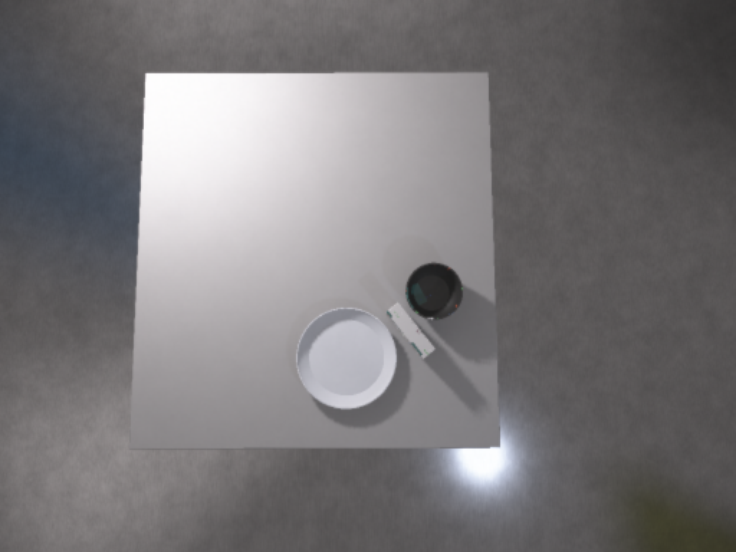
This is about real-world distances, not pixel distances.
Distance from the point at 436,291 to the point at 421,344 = 4 inches
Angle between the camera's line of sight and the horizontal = 84°
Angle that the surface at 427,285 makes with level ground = 1°
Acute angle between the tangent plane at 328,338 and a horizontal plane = 0°
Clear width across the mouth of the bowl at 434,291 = 4 inches
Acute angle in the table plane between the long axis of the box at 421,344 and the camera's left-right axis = 52°
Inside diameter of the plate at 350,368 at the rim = 7 inches
